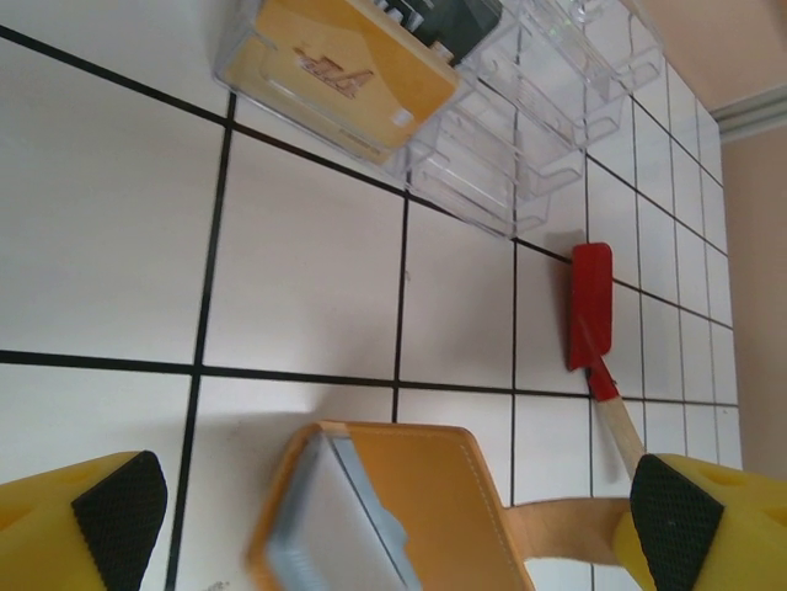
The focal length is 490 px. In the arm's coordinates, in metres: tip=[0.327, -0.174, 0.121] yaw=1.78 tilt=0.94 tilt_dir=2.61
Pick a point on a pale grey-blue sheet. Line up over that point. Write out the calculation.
Pale grey-blue sheet: pixel (330, 523)
Going straight down, the gripper lands at: (186, 431)
Error right in the picture ≈ 0.050 m
Error up in the picture ≈ -0.035 m
Picture right, in the arm's axes = (cos(yaw), sin(yaw)) = (cos(1.78), sin(1.78)) = (-0.208, 0.978)
Picture up, in the arm's axes = (-sin(yaw), cos(yaw)) = (-0.978, -0.208)
Move = error right × picture right + error up × picture up = 0.050 × (-0.208, 0.978) + (-0.035) × (-0.978, -0.208) = (0.024, 0.056) m
Goal = tip + move = (0.327, -0.174) + (0.024, 0.056) = (0.351, -0.118) m
Distance to move = √(0.024² + 0.056²) = 0.061 m
Lined up before moving (within 0.02 m)? 0.061 ≥ 0.02, so no
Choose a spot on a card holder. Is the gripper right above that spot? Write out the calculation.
Card holder: pixel (461, 494)
Going straight down, the gripper lands at: (186, 431)
Error right in the picture ≈ 0.075 m
Error up in the picture ≈ -0.021 m
Picture right, in the arm's axes = (cos(yaw), sin(yaw)) = (cos(1.78), sin(1.78)) = (-0.208, 0.978)
Picture up, in the arm's axes = (-sin(yaw), cos(yaw)) = (-0.978, -0.208)
Move = error right × picture right + error up × picture up = 0.075 × (-0.208, 0.978) + (-0.021) × (-0.978, -0.208) = (0.005, 0.078) m
Goal = tip + move = (0.327, -0.174) + (0.005, 0.078) = (0.332, -0.096) m
Distance to move = √(0.005² + 0.078²) = 0.078 m
Lined up (within 0.02 m)? 0.078 ≥ 0.02, so no
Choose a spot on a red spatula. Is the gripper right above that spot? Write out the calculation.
Red spatula: pixel (590, 309)
Going straight down, the gripper lands at: (186, 431)
Error right in the picture ≈ 0.285 m
Error up in the picture ≈ 0.072 m
Picture right, in the arm's axes = (cos(yaw), sin(yaw)) = (cos(1.78), sin(1.78)) = (-0.208, 0.978)
Picture up, in the arm's axes = (-sin(yaw), cos(yaw)) = (-0.978, -0.208)
Move = error right × picture right + error up × picture up = 0.285 × (-0.208, 0.978) + 0.072 × (-0.978, -0.208) = (-0.130, 0.264) m
Goal = tip + move = (0.327, -0.174) + (-0.130, 0.264) = (0.197, 0.090) m
Distance to move = √((-0.130)² + 0.264²) = 0.294 m
Lined up (within 0.02 m)? 0.294 ≥ 0.02, so no
